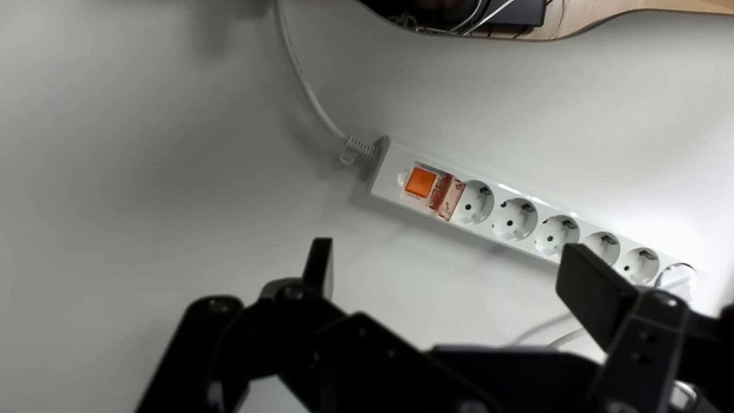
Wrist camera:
camera-to-point at (555, 144) distance: 38.1 centimetres
more distant: the point at (533, 281) or the point at (229, 46): the point at (533, 281)
depth reading for the point at (479, 305): 42.2 centimetres
the point at (273, 169) z distance from camera: 37.2 centimetres
